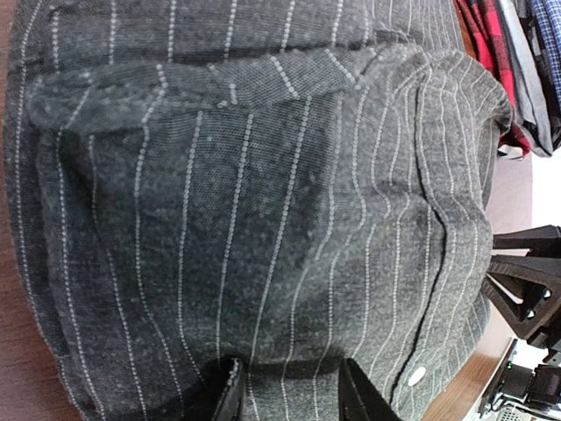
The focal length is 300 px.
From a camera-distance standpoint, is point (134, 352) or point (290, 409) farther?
point (290, 409)

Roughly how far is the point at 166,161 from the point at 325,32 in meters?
0.060

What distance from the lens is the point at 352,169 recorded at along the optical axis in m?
0.090

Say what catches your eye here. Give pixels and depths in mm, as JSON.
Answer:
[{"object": "pinstriped cloth", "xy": [264, 220], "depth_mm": 76}]

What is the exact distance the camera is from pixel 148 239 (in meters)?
0.066

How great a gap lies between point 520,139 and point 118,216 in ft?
1.109

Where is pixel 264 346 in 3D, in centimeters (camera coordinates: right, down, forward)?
(-0.7, 3.9, 8.4)

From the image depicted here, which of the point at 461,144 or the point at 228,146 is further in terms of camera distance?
the point at 461,144

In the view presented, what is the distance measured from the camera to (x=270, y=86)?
6.9 cm

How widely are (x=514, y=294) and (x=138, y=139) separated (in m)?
0.263

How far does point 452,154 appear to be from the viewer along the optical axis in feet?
0.384

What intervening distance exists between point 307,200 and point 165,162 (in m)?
0.038

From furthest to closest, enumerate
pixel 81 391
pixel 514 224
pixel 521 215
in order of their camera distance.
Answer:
pixel 521 215 → pixel 514 224 → pixel 81 391

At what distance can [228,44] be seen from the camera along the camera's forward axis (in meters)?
0.068

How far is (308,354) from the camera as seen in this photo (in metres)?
0.090

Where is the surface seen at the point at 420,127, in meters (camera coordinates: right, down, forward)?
(0.054, -0.038, 0.109)

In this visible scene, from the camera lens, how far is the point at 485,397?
1.195ft

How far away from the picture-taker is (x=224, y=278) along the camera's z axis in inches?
2.98
